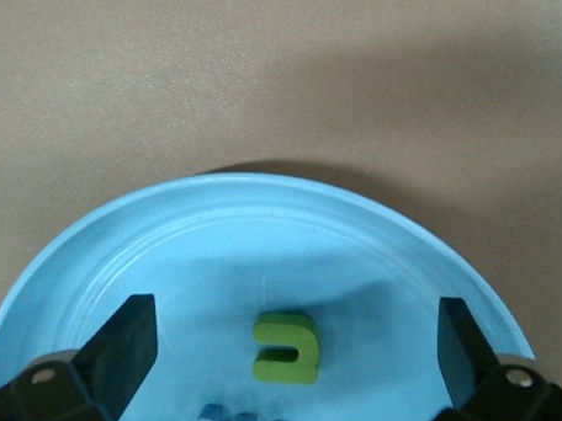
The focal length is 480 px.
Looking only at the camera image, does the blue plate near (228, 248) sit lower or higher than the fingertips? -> Higher
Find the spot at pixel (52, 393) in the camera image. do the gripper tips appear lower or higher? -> Higher
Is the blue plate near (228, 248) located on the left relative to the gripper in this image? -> Yes
